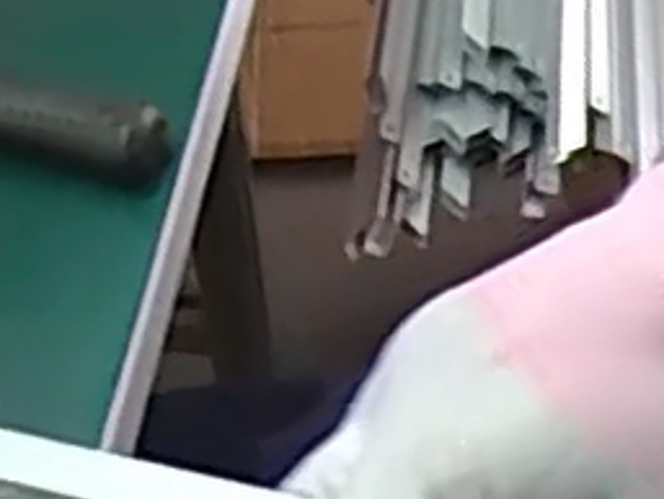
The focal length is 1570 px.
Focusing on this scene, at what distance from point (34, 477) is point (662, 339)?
13.6cm

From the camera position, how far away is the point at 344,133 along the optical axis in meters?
1.439

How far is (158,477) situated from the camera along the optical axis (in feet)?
1.092

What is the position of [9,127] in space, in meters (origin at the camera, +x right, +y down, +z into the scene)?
(-0.084, -0.032, 0.407)

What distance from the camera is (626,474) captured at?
0.956 ft

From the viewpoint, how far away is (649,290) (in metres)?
0.296

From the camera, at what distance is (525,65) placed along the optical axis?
63.5 cm

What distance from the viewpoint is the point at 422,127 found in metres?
0.645

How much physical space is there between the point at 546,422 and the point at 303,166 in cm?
113.6

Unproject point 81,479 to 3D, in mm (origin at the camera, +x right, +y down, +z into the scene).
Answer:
(-53, 49, 336)

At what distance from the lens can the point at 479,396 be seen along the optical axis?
29.2 cm

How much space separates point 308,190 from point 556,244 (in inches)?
43.24

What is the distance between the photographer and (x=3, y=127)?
407 mm

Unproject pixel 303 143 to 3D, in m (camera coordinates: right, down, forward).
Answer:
(-0.026, -0.097, 1.431)

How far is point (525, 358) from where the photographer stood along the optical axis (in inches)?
11.58

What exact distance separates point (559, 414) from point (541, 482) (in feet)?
0.042

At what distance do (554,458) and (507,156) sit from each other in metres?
0.367
